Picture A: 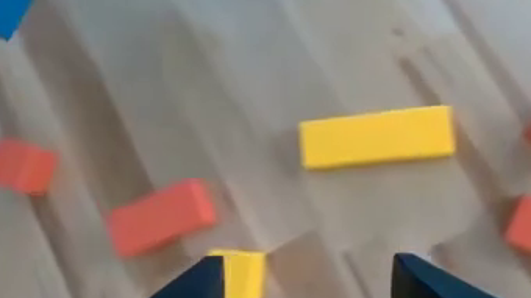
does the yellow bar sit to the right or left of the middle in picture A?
right
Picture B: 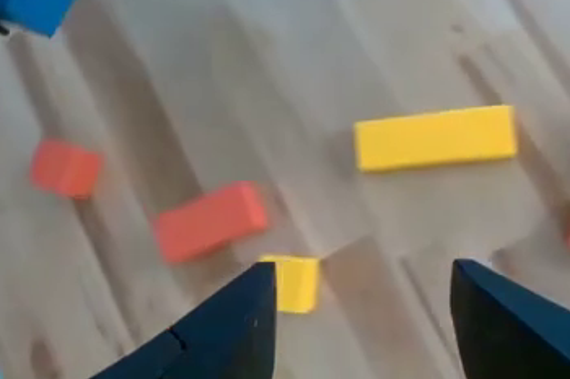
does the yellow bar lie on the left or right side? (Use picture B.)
right
